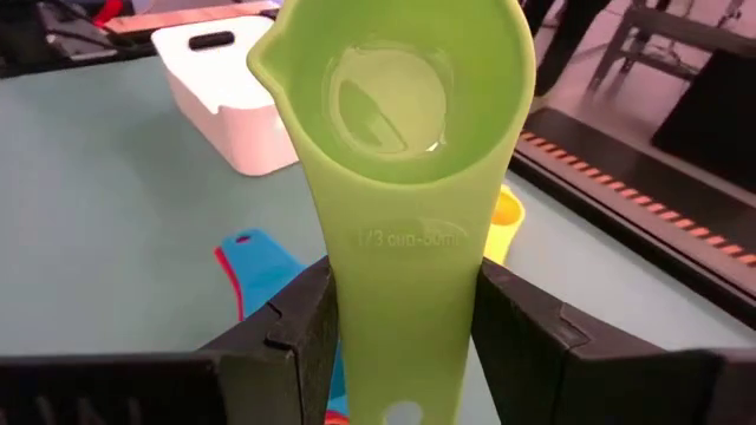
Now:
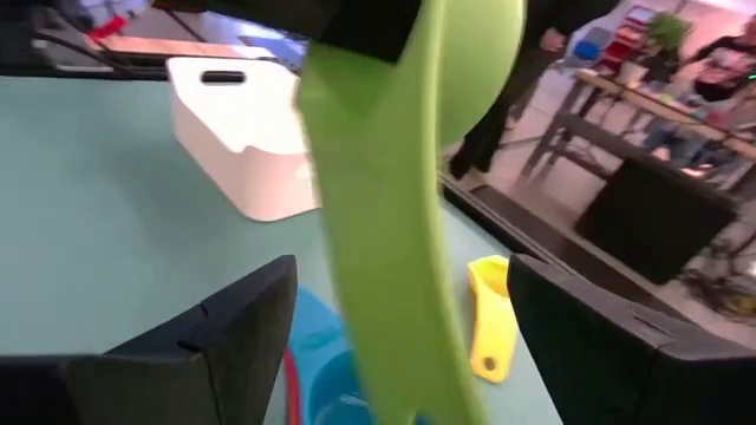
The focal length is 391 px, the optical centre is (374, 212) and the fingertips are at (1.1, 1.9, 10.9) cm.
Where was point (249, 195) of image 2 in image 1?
[237, 153]
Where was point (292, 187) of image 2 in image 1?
[273, 139]
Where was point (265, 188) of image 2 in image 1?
[248, 144]
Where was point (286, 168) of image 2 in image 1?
[261, 122]
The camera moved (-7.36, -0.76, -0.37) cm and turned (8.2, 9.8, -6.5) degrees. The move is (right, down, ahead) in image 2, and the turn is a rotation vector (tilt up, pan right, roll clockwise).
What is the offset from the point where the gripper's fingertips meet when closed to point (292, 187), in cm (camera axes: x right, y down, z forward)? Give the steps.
Match in image 1: (273, 139)
Lens distortion: small
Corrected for the turn = (273, 139) rotated by (-8.2, -9.8, 6.5) degrees = (207, 178)
Shift in x = 207 - 292 = -85 px
Pixels from centre = 207 - 374 = -167 px
Depth = (focal length × move right - pixels from centre × move ahead) / shift = (391 × (-7.36) - (-167) × (-0.37)) / (-85) = (-2877.76 - 61.79) / (-85) = -2939.55 / (-85) = 34.6 cm
Right of the camera = (x - centre x) × depth / focal length = (292 - 374) × 34.6 / 391 = -7.3 cm
Down from the camera = (y - centre y) × depth / focal length = (187 - 212) × 34.6 / 391 = -2.2 cm
Offset = (right, down, depth) - fingertips = (-7.3, -2.2, 34.6) - (1.1, 1.9, 10.9) = (-8.4, -4.1, 23.7) cm
Would closing now pinch that exact spot? no
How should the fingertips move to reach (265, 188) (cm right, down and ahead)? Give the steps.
Match in image 1: (248, 144)
Lens distortion: small
Corrected for the turn = (248, 144) rotated by (-8.2, -9.8, 6.5) degrees = (178, 179)
Shift in x = 178 - 265 = -87 px
Pixels from centre = 178 - 374 = -196 px
Depth = (focal length × move right - pixels from centre × move ahead) / shift = (391 × (-7.36) - (-196) × (-0.37)) / (-87) = (-2877.76 - 72.52) / (-87) = -2950.28 / (-87) = 33.9 cm
Right of the camera = (x - centre x) × depth / focal length = (265 - 374) × 33.9 / 391 = -9.5 cm
Down from the camera = (y - centre y) × depth / focal length = (188 - 212) × 33.9 / 391 = -2.1 cm
Offset = (right, down, depth) - fingertips = (-9.5, -2.1, 33.9) - (1.1, 1.9, 10.9) = (-10.6, -4.0, 23.0) cm
Would closing now pinch that exact spot? no
